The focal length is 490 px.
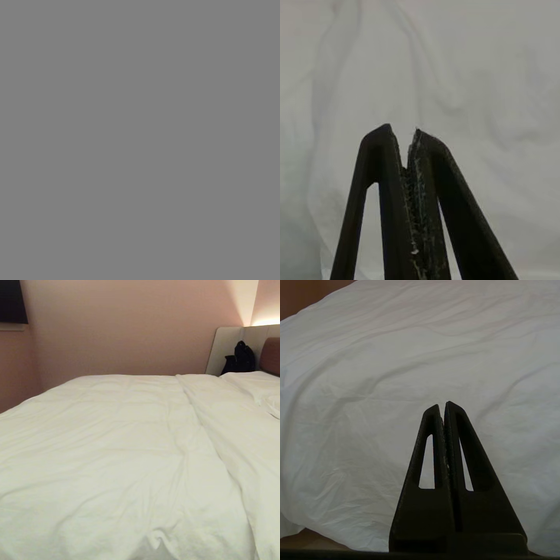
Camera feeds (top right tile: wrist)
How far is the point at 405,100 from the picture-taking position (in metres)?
0.471

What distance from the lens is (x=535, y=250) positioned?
17.73 inches

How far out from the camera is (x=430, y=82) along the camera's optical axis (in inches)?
18.79

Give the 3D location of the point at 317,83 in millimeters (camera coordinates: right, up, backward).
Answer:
(-107, 59, -512)

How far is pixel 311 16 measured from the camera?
0.617 m

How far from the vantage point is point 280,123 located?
501 mm

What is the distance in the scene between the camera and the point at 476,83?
0.475m

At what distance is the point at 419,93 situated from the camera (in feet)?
1.551

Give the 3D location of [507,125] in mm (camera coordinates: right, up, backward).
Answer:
(78, 13, -461)

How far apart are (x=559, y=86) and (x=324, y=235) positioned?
264 mm

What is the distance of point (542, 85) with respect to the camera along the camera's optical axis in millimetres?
474

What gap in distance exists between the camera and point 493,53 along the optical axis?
1.603 ft

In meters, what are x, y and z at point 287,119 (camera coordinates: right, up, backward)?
(-0.138, 0.022, -0.502)
